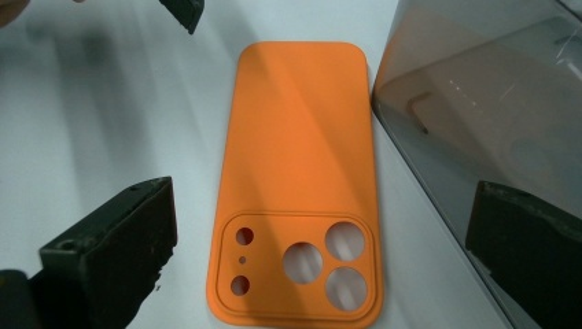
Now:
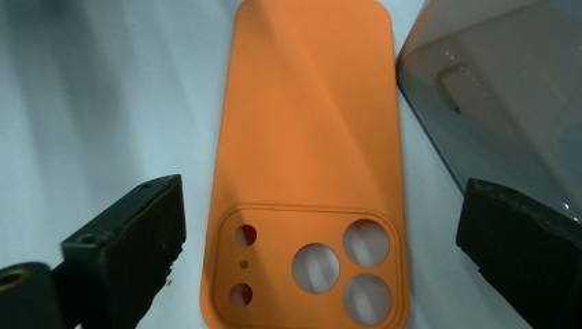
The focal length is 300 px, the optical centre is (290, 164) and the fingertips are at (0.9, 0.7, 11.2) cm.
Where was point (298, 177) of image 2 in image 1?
[288, 187]
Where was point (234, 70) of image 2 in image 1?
[236, 103]
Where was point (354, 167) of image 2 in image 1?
[335, 179]
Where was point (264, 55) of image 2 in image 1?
[261, 90]
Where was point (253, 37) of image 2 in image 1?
[252, 76]
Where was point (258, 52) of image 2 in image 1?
[256, 88]
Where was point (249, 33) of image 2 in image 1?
[249, 73]
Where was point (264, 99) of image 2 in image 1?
[260, 125]
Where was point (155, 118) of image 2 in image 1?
[172, 145]
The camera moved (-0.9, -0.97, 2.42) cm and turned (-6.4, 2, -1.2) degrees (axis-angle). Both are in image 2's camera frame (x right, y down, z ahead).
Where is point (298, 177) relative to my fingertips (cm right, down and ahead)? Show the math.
In image 1: (288, 187)
Lens distortion: small
Without the rotation = (288, 187) rotated by (6.4, -2, 1.2) degrees = (277, 153)
Shift in y = 153 - 177 = -24 px
Pixels from centre = 153 - 164 = -11 px
Depth = (focal length * move down - pixels from centre * move ahead) / shift = (300 * (-0.97) - (-11) * 2.42) / (-24) = (-291 - (-26.62)) / (-24) = -264.38 / (-24) = 11.0 cm
Right of the camera = (x - centre x) * depth / focal length = (298 - 290) * 11.0 / 300 = 0.3 cm
Down from the camera = (y - centre y) * depth / focal length = (177 - 164) * 11.0 / 300 = 0.5 cm
From the fingertips = (right, down, depth) - fingertips = (0.3, 0.5, 11.0) - (0.9, 0.7, 11.2) = (-0.6, -0.2, -0.2) cm
Between the fingers? yes
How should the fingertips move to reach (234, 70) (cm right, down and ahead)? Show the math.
In image 1: (236, 103)
Lens distortion: small
Without the rotation = (236, 103) rotated by (6.4, -2, 1.2) degrees = (225, 65)
Shift in x = 225 - 234 = -9 px, too small to triangulate
Depth by eye: about 13.3 cm
Right of the camera = (x - centre x) * depth / focal length = (234 - 290) * 13.3 / 300 = -2.5 cm
Down from the camera = (y - centre y) * depth / focal length = (70 - 164) * 13.3 / 300 = -4.2 cm
From the fingertips = (right, down, depth) - fingertips = (-2.5, -4.2, 13.3) - (0.9, 0.7, 11.2) = (-3.4, -4.9, 2.1) cm
Between the fingers? no
